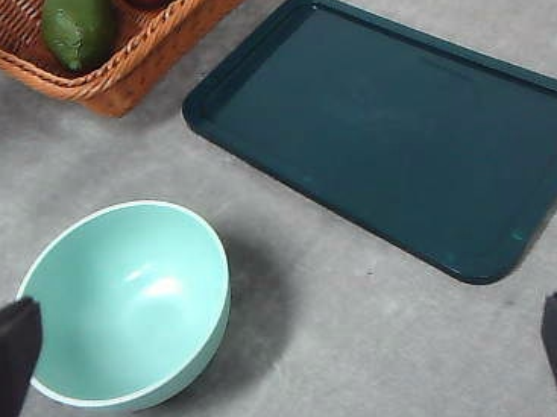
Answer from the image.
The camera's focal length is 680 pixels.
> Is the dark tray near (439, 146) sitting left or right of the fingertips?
right
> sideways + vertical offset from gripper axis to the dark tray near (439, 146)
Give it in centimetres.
right: 9.8 centimetres and down: 8.8 centimetres
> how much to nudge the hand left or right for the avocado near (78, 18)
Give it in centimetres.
left: 15.8 centimetres
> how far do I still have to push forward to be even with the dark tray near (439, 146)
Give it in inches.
12.6 inches
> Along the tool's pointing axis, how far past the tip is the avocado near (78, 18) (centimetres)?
40.5 centimetres
